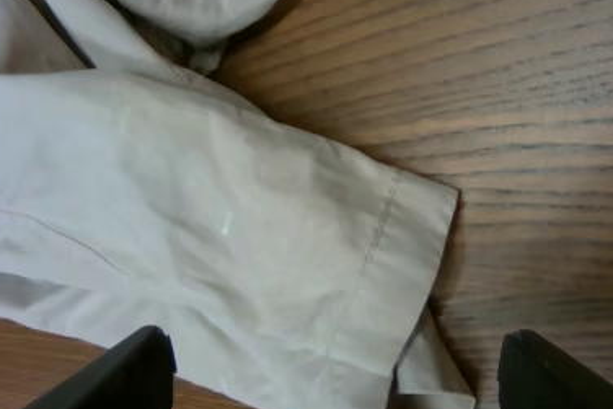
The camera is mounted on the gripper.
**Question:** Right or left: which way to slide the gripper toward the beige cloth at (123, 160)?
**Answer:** Left

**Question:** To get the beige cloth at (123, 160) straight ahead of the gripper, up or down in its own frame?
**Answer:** Down

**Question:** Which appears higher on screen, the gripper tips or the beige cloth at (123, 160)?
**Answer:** The beige cloth at (123, 160)

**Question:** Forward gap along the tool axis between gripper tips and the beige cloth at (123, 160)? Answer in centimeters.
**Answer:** 13.2cm

